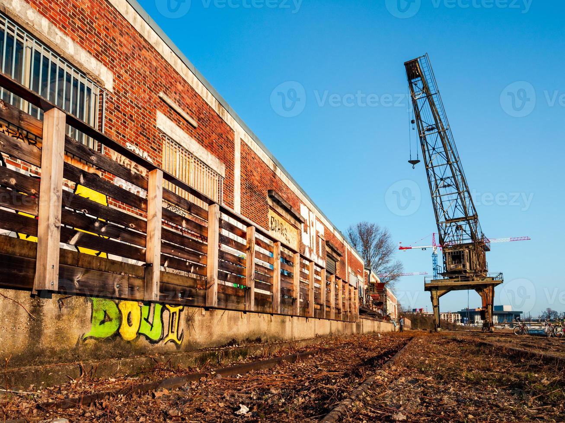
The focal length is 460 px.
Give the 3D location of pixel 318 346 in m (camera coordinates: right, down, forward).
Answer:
(0.86, 3.23, 10.87)

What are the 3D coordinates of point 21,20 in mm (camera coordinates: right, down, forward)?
(-3265, -2387, 5707)

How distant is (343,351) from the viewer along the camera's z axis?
10148 mm

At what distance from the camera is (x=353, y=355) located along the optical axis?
9367 millimetres

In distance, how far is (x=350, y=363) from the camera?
304 inches

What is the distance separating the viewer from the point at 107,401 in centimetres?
357

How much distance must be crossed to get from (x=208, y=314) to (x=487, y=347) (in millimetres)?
8322

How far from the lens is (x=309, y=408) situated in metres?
3.83

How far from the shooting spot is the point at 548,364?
7125 millimetres

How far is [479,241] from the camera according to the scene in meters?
37.5

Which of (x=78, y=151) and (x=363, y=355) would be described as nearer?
(x=78, y=151)

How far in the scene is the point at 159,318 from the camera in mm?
5480

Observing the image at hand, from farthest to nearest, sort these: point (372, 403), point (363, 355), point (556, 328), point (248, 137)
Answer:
point (556, 328) → point (248, 137) → point (363, 355) → point (372, 403)

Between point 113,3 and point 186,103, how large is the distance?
264 centimetres

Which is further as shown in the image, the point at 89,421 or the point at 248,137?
the point at 248,137

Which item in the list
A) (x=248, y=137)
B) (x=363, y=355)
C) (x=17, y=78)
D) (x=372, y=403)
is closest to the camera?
(x=372, y=403)

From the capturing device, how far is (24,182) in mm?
3473

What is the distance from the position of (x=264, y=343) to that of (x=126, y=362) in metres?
4.01

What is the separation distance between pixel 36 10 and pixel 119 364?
466 cm

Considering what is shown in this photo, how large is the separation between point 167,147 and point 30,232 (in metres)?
5.62

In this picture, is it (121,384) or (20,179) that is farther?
(121,384)

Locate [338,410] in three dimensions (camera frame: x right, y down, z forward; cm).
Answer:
(42, 148, 339)

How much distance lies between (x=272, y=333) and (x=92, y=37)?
20.5 feet
